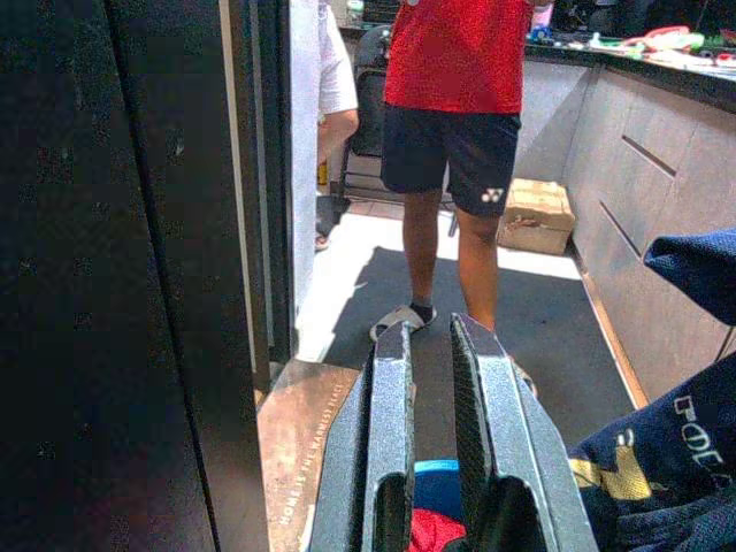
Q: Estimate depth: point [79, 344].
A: Its depth is about 197 millimetres.
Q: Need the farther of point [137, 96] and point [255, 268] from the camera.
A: Looks like point [255, 268].
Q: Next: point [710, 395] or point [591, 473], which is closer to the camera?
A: point [710, 395]
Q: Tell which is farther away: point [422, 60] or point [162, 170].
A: Farther: point [422, 60]
